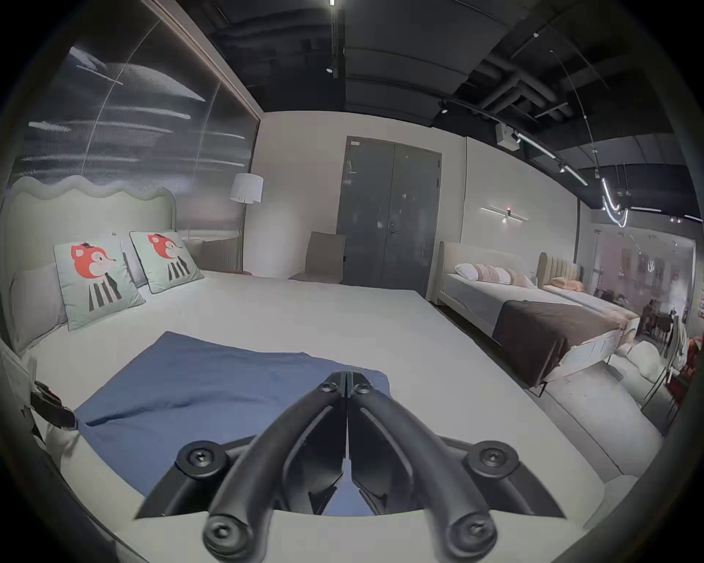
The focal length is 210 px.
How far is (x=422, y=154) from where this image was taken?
2.619m

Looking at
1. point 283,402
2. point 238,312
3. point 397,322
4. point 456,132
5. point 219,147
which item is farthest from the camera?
point 456,132

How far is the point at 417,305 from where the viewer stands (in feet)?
3.559

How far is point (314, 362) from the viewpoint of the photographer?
1.540ft

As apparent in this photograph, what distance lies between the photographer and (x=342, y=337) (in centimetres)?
66.3

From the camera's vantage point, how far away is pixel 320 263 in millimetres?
2013

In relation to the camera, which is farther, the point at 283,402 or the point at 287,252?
the point at 287,252

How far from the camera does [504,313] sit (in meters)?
1.455

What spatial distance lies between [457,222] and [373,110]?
6.890 ft

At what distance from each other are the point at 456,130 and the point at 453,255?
2.125 m

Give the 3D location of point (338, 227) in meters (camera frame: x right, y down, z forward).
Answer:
(-0.190, -0.770, 2.813)

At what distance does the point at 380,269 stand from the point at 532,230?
10.090 ft

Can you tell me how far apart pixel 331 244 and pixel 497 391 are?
1.843 meters

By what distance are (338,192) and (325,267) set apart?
1.304 m

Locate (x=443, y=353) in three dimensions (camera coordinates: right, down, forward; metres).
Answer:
(0.298, 0.228, 0.610)

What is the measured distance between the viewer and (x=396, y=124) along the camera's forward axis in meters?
2.495

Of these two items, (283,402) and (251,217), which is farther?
(251,217)

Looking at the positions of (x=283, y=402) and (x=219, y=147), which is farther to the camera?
(x=219, y=147)

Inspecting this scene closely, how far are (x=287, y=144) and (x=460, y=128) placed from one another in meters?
2.777

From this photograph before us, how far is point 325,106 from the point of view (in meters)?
2.397

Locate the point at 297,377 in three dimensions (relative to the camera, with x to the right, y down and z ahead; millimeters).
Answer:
(-119, 208, 417)

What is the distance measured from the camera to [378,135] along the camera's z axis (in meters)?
2.535

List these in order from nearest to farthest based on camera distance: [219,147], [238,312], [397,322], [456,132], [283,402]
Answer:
[283,402], [238,312], [397,322], [219,147], [456,132]
